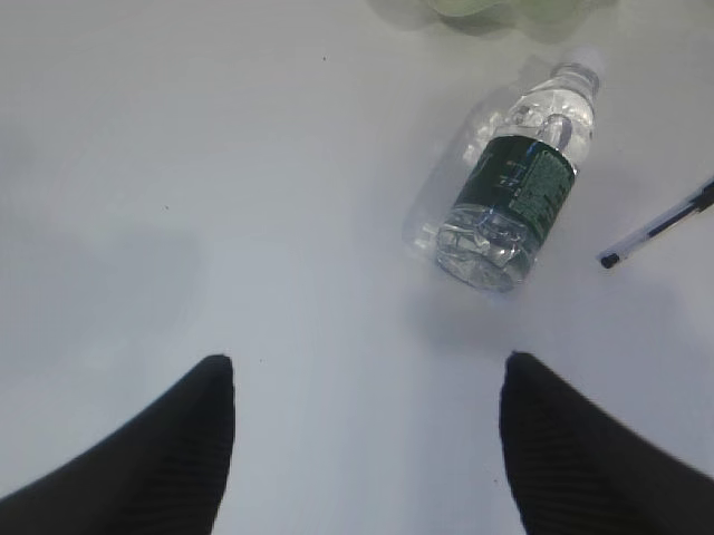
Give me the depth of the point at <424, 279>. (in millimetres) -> approx. 361 mm
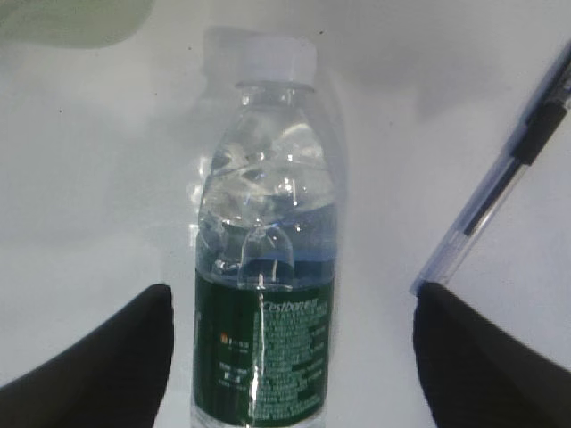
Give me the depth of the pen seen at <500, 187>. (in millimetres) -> approx. 215 mm
